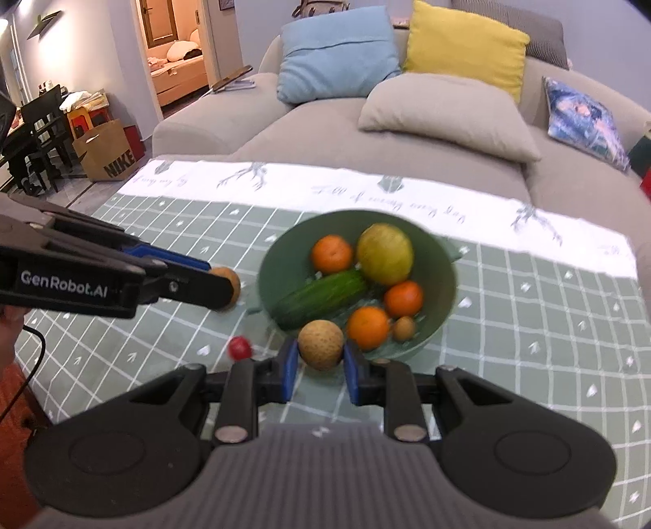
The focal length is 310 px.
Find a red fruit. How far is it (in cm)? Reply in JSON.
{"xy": [240, 349], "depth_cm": 30.8}
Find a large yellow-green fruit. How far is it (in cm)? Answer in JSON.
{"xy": [385, 252], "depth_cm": 31.1}
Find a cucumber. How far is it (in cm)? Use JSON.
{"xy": [326, 294], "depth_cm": 29.4}
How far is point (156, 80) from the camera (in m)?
2.400
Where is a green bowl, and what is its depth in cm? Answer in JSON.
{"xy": [285, 270], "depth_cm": 34.0}
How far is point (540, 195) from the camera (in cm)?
52.4
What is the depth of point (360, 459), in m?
0.046
